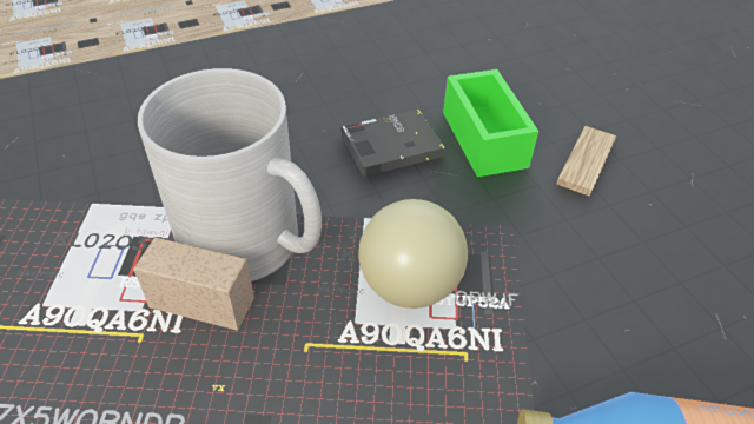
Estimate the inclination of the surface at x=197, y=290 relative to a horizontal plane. 89°
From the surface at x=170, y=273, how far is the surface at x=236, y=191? 0.064 meters
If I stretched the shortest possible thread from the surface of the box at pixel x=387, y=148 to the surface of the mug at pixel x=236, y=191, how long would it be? 0.064 meters
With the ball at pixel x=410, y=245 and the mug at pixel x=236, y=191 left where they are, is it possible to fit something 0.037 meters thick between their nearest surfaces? no
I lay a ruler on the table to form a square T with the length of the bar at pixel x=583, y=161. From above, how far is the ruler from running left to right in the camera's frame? 27°
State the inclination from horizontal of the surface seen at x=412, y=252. 38°
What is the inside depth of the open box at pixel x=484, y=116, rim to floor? 0.031 meters
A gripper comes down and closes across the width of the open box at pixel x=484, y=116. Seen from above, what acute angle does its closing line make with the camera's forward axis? 75°
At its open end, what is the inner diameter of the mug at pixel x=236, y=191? 0.078 meters
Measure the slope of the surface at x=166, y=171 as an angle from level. 90°
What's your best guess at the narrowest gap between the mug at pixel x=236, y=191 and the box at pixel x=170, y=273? 0.004 meters
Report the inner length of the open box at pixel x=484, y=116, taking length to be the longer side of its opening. 0.069 meters
